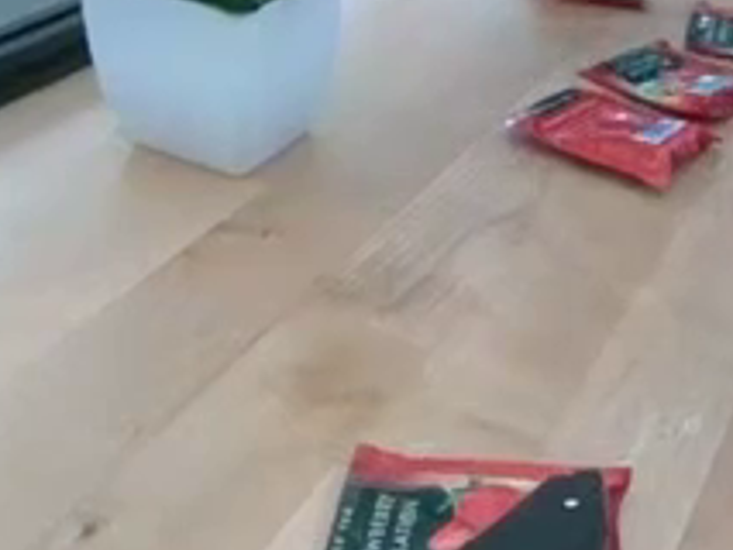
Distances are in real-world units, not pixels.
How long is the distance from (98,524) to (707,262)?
225 millimetres

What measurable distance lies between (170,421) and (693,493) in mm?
148

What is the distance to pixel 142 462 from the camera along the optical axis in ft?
1.051

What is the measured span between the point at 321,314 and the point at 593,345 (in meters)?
0.088

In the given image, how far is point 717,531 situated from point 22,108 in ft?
1.049

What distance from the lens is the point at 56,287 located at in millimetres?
385

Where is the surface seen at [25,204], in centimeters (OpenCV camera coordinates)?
(-11.2, -2.4, 42.4)

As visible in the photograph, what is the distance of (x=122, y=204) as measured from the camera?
425 mm

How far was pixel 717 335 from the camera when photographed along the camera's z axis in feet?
1.199

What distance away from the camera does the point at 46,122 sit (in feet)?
1.540

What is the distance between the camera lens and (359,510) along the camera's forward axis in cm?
29.8

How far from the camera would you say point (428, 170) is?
1.473 feet

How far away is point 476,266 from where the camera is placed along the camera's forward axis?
396 millimetres

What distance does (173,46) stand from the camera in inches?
16.02

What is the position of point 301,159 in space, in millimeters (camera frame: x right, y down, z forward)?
(-22, -45, 453)

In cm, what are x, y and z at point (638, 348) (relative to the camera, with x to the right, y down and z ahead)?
(8.9, 2.4, 35.8)

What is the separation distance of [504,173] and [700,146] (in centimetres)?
8.8
